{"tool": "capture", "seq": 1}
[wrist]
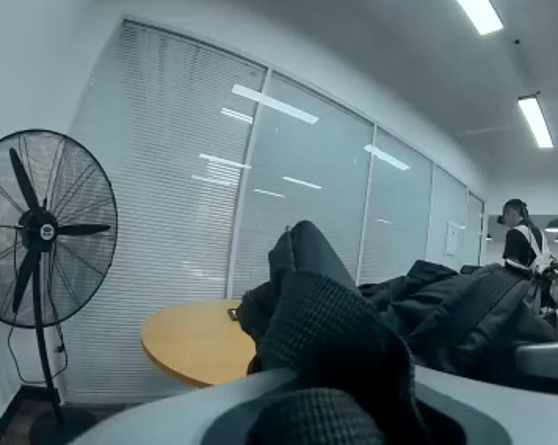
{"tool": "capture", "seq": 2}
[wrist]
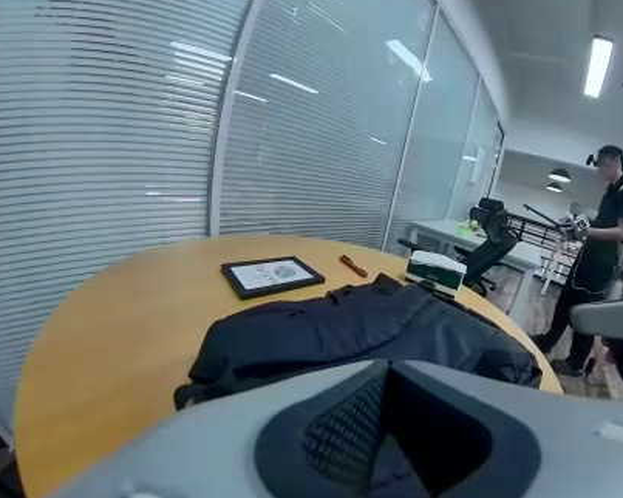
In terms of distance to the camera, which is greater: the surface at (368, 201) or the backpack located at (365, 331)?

The surface at (368, 201) lies farther out.

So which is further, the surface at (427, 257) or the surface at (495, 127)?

That's the surface at (495, 127).

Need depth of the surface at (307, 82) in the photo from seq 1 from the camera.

It's about 1.78 m away.

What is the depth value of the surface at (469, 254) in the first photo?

Depth: 2.96 m.

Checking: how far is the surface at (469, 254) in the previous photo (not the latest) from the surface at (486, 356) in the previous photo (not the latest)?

Best guess: 4.02 m.

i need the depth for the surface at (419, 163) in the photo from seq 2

Depth: 1.52 m.

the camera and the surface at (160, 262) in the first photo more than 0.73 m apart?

yes

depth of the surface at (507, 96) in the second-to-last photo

1.95 m, roughly.

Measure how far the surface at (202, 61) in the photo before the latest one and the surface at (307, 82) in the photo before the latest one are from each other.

roughly 0.79 m

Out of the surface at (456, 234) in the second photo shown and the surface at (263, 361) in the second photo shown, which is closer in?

The surface at (263, 361) in the second photo shown is nearer.

